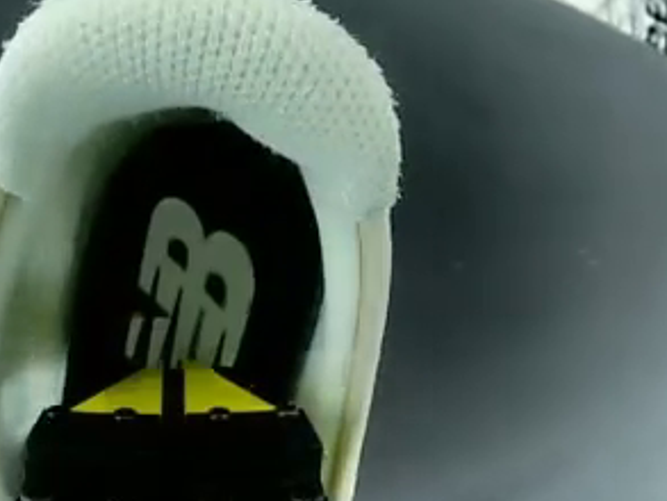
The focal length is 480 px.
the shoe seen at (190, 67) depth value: 6 centimeters.
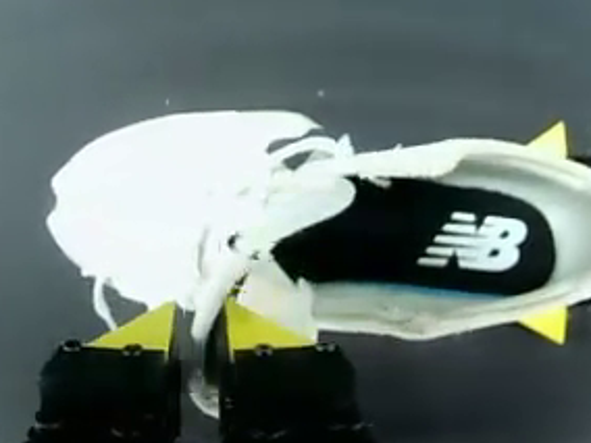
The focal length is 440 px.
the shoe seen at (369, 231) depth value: 22 centimeters.
